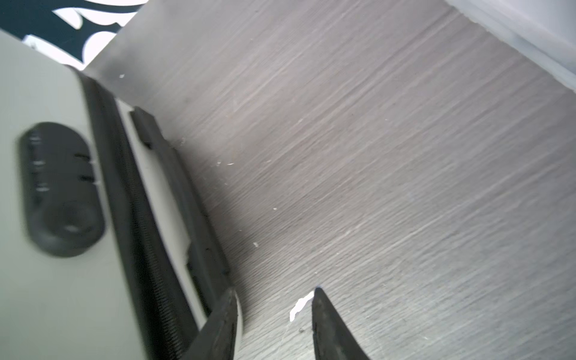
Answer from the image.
- measured fingertip distance to the black corner guard located at column 208, row 266: 90 mm
